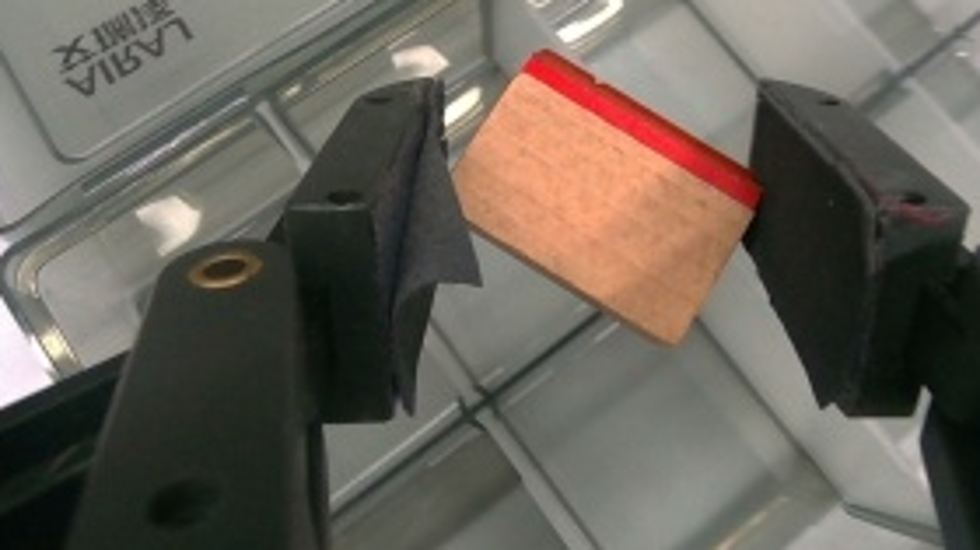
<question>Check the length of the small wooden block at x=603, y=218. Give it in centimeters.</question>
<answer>3.2 centimeters</answer>
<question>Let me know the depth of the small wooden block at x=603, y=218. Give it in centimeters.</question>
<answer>8.8 centimeters</answer>
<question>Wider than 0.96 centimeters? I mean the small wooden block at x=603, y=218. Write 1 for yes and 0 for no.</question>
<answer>1</answer>
